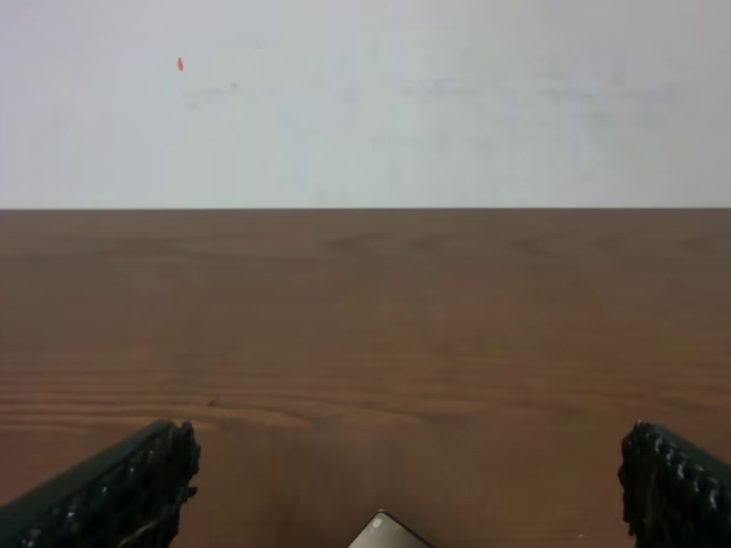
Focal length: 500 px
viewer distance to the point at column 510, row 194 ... 60.7 centimeters
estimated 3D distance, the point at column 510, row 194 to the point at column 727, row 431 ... 37.3 centimeters
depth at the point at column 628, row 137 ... 57.2 centimeters
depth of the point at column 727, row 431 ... 30.0 centimeters
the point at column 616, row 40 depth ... 51.8 centimeters
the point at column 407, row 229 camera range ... 56.4 centimeters
